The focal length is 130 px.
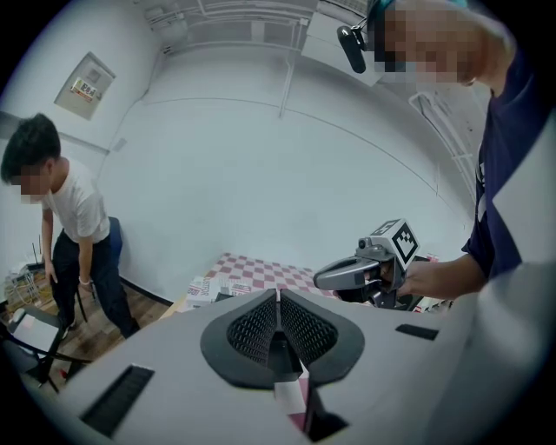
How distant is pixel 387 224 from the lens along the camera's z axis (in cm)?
20.7

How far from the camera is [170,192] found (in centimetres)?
93.9

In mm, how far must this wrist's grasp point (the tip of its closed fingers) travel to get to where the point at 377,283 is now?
193

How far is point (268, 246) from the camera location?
1077 millimetres

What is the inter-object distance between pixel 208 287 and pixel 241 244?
57.7 cm

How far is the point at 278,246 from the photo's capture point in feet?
3.568

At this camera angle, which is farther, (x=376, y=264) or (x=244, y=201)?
(x=244, y=201)

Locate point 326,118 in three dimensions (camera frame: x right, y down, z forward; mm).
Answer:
(467, -1011, 1028)

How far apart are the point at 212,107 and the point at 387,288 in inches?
63.05

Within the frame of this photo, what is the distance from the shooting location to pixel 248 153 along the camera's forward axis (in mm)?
988

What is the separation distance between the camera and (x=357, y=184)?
44.25 inches

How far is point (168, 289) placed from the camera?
1.008 meters

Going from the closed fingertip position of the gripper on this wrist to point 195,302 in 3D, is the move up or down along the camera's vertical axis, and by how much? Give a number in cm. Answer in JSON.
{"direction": "down", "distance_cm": 23.3}

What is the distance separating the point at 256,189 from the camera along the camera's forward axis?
3.356 ft

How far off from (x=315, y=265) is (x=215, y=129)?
151.7 centimetres

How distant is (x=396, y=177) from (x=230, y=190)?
1797 mm

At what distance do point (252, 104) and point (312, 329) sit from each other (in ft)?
4.800

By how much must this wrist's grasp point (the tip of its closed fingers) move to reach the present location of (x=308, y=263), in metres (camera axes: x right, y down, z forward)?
(0.271, 0.314, 1.024)

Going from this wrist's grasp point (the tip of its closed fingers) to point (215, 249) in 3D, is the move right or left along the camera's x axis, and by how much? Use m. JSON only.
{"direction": "left", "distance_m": 0.535}

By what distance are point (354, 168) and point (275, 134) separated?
79.2cm

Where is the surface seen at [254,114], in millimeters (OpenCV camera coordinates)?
(-209, -964, 956)

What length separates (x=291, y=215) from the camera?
1076 mm

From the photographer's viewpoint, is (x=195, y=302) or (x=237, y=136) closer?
(x=195, y=302)

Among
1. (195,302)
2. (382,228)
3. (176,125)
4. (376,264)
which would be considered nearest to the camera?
(376,264)

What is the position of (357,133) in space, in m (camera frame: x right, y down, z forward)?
(0.823, -0.928, 1.077)

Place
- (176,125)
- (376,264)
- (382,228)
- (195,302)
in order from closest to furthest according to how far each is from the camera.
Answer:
(376,264), (382,228), (195,302), (176,125)
